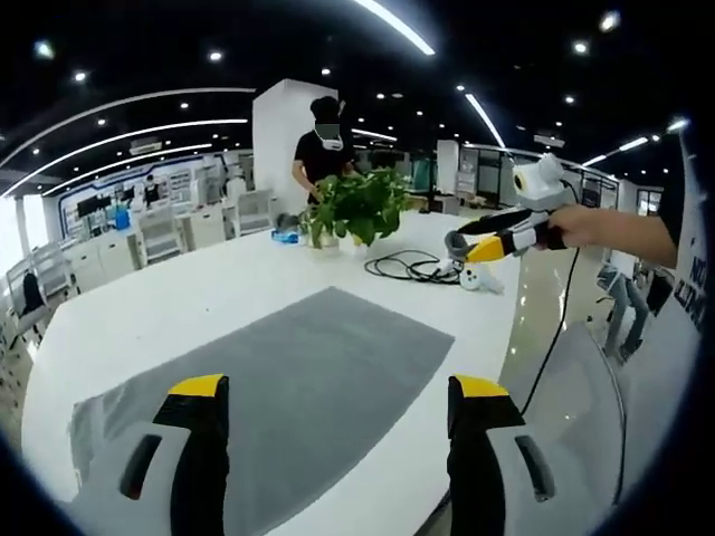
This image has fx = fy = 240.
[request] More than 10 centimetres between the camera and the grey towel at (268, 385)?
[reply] yep
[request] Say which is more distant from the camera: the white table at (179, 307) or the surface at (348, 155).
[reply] surface at (348, 155)
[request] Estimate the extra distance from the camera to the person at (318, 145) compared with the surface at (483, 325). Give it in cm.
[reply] 112.2
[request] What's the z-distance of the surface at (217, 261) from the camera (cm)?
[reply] 80.4
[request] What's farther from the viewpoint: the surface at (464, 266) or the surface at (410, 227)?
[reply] surface at (410, 227)
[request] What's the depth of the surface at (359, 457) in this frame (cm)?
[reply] 21.4
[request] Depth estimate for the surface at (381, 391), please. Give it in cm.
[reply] 31.1
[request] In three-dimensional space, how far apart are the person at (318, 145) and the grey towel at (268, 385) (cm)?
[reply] 166.5
